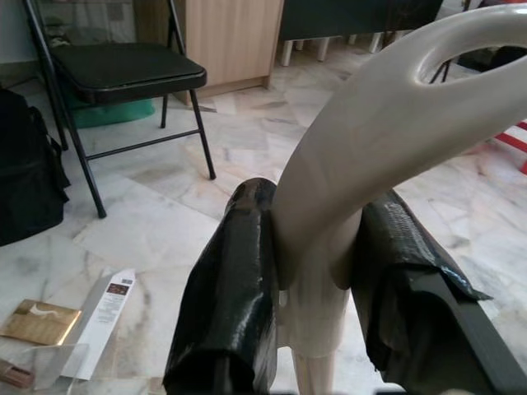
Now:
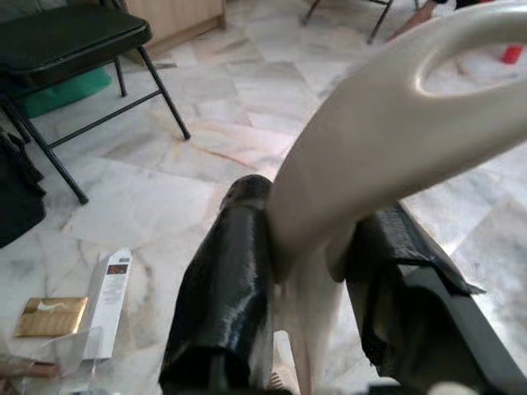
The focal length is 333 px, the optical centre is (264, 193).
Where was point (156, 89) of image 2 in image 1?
[196, 128]
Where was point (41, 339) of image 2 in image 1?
[24, 344]
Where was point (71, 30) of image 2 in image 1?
[138, 63]
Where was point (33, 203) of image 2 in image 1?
[55, 206]
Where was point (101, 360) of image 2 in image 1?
[79, 380]
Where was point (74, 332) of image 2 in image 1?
[59, 344]
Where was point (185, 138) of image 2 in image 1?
[211, 178]
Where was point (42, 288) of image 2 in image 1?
[39, 291]
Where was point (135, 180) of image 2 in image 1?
[155, 206]
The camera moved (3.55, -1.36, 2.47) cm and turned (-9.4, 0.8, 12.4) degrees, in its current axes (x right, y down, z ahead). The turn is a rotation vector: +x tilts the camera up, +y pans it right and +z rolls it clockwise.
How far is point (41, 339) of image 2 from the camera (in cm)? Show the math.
Match in image 1: (24, 344)
Lens distortion: small
Corrected for the turn = (24, 344) rotated by (9.4, -0.8, -12.4) degrees = (64, 328)
Parallax in x = 64 − 41 = 23 px
Pixels from centre = 64 − 264 = -200 px
Depth = (focal length × move right − pixels from centre × move ahead) / parallax = (333 × 3.55 − (-200) × 2.47) / 23 = (1182.15 − (-494)) / 23 = 1676.15 / 23 = 72.9 cm
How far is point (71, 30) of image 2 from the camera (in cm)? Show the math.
Match in image 1: (138, 63)
Lens distortion: small
Corrected for the turn = (138, 63) rotated by (9.4, -0.8, -12.4) degrees = (90, 29)
Parallax in x = 90 − 71 = 19 px
Pixels from centre = 90 − 264 = -174 px
Depth = (focal length × move right − pixels from centre × move ahead) / parallax = (333 × 3.55 − (-174) × 2.47) / 19 = (1182.15 − (-429.78)) / 19 = 1611.93 / 19 = 84.8 cm
